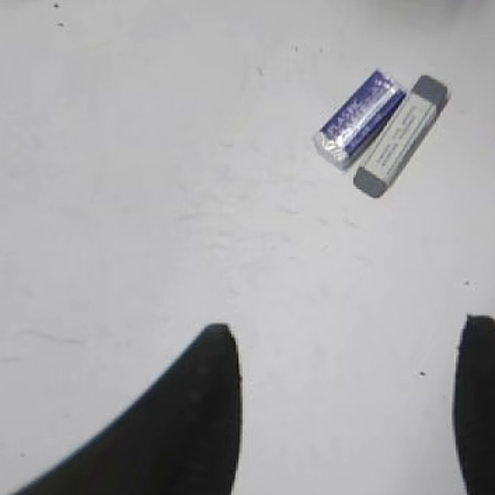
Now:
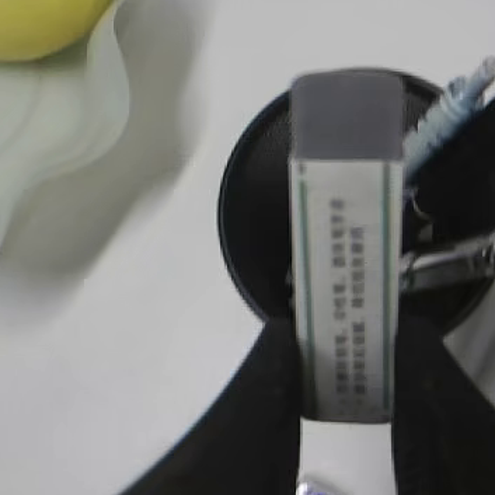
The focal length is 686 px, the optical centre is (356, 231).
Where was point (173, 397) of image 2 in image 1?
out of view
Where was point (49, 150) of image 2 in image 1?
out of view
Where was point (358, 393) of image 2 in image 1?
moved
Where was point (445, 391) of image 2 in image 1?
on the gripper
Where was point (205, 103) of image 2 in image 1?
out of view
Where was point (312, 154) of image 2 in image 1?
out of view
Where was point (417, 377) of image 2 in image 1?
on the gripper
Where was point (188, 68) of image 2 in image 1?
out of view
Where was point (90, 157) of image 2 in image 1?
out of view
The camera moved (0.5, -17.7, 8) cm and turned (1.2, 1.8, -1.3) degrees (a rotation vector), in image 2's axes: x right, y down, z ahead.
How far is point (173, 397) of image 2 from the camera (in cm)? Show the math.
In image 1: out of view, so can't triangulate
Estimated depth ≈ 26.5 cm
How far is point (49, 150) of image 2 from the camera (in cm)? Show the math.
In image 1: out of view, so can't triangulate
Estimated depth ≈ 30.0 cm
